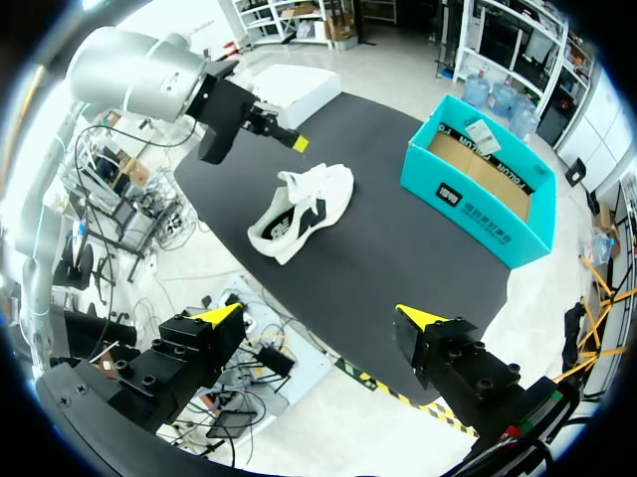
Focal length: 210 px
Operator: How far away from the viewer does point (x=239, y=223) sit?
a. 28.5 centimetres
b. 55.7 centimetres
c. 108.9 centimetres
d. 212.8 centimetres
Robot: b
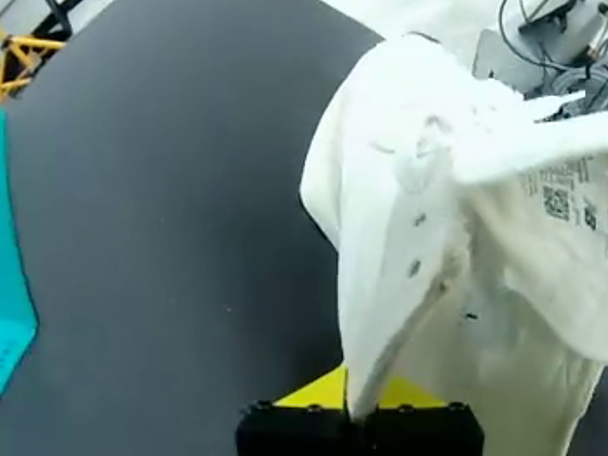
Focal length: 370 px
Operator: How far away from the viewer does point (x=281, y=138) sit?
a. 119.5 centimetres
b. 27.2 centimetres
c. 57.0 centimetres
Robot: b
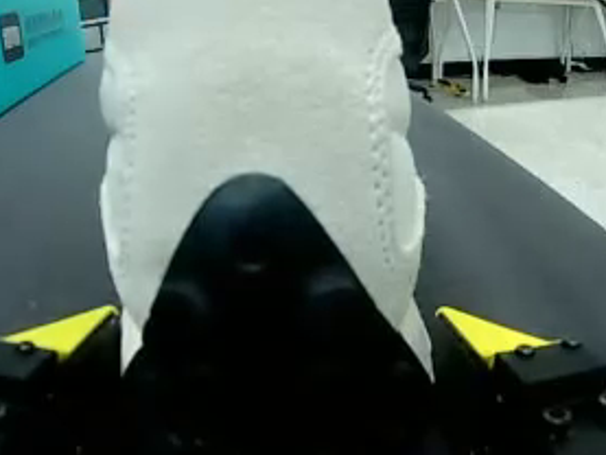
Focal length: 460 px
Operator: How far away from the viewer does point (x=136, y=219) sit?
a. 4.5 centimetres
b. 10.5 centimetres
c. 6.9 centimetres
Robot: c
